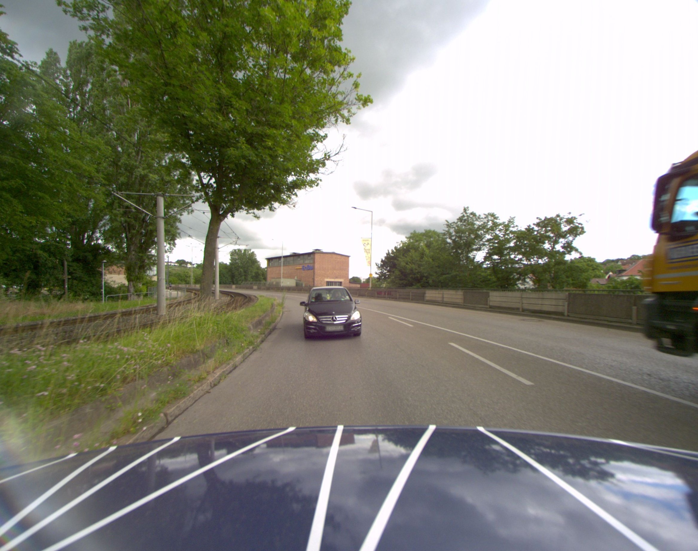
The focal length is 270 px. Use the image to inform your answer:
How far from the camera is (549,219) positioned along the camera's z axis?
66.4 ft

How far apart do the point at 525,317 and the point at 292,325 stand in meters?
9.93

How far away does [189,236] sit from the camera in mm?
27121

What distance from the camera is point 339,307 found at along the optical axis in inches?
328

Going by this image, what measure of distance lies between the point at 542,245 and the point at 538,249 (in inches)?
152

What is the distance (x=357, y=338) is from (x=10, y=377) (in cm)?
714

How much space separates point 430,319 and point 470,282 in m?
15.5

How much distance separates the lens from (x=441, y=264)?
32372 mm

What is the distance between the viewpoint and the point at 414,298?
22212mm

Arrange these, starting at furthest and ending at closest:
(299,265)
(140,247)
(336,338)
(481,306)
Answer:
(299,265), (140,247), (481,306), (336,338)

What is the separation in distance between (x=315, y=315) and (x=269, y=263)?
72559 mm

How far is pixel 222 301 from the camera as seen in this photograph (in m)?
25.8

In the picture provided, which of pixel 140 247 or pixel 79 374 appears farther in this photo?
pixel 140 247

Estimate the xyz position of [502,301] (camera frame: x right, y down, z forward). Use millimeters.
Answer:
(7600, 1317, 13668)

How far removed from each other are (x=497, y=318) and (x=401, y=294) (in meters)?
12.4

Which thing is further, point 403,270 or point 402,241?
point 402,241

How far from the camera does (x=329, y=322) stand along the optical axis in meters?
7.65

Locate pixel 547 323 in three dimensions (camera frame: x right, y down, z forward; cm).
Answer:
(743, 183, 1030)

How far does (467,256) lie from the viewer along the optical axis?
27.6 metres

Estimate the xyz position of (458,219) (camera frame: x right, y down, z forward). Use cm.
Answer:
(1064, -542, 2712)

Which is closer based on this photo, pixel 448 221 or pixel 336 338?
pixel 336 338

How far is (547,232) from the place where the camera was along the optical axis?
1998cm

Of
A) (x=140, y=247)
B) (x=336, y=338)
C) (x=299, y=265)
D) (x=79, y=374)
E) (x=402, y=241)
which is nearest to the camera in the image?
(x=79, y=374)
